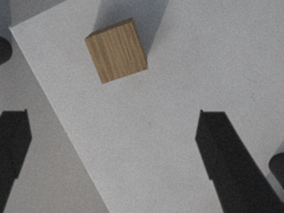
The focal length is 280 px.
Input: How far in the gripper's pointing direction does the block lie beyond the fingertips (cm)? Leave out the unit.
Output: 10.0
